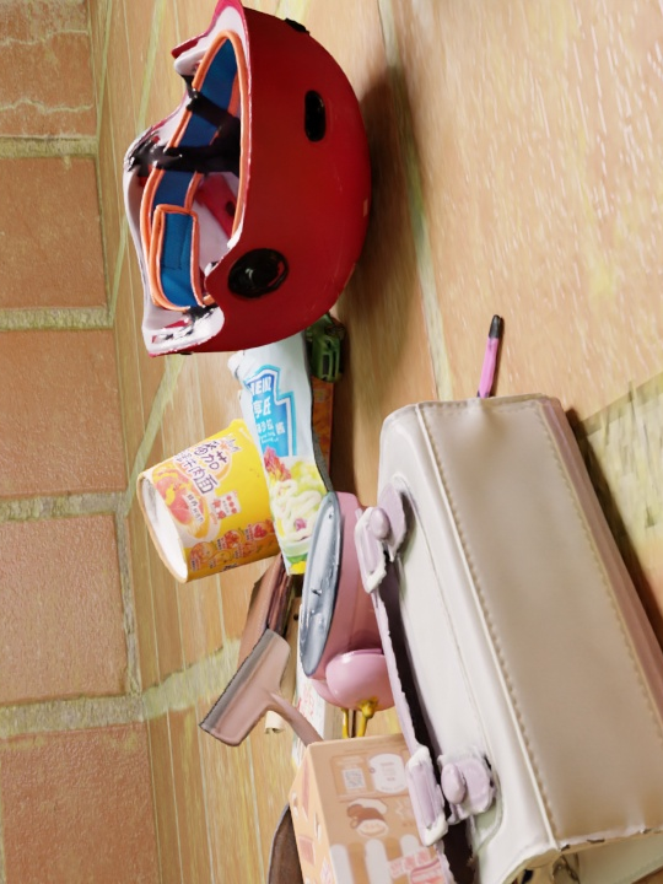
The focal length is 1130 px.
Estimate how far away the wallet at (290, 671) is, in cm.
100.3
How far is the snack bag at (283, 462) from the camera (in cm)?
86.8
